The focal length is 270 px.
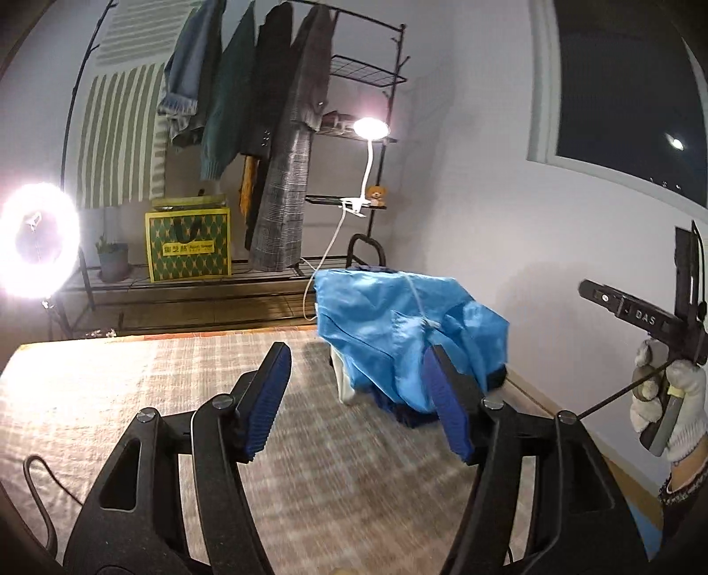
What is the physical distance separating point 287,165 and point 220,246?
1.235ft

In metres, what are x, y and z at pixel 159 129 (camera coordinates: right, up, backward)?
(-0.718, 0.556, -0.697)

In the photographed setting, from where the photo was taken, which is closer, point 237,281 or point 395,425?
point 395,425

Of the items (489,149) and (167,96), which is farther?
(489,149)

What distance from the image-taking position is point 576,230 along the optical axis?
2.302ft

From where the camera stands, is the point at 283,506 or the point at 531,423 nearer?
the point at 531,423

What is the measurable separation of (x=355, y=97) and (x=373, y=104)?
0.103m

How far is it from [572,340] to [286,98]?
1259mm

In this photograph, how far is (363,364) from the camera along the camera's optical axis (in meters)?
0.356

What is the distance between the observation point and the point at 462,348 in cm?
40.7

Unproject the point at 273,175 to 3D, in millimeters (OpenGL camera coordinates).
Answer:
(-242, 314, -753)

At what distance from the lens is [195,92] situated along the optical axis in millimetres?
525

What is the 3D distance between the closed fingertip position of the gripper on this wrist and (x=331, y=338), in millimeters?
247

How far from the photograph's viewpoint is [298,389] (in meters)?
0.432

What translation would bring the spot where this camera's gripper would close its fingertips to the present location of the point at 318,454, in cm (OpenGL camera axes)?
(-4.9, -20.7, -18.7)

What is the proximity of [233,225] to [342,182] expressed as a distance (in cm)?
54.4

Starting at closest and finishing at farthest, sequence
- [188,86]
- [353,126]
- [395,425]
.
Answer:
[395,425] → [188,86] → [353,126]

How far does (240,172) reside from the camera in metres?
0.995

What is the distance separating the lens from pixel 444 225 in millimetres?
1354

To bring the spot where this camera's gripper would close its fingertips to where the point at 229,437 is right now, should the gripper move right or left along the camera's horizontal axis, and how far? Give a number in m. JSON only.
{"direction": "left", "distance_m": 0.036}

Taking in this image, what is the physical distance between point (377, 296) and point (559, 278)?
30.72 inches

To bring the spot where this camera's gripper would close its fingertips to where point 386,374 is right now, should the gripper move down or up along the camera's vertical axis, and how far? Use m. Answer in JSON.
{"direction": "down", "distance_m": 0.095}

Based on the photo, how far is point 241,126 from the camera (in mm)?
646

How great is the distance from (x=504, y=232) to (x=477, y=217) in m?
0.168

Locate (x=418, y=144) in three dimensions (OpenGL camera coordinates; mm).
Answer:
(380, 801, -1438)

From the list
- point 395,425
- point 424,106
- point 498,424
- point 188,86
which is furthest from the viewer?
point 424,106

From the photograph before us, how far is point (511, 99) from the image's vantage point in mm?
842
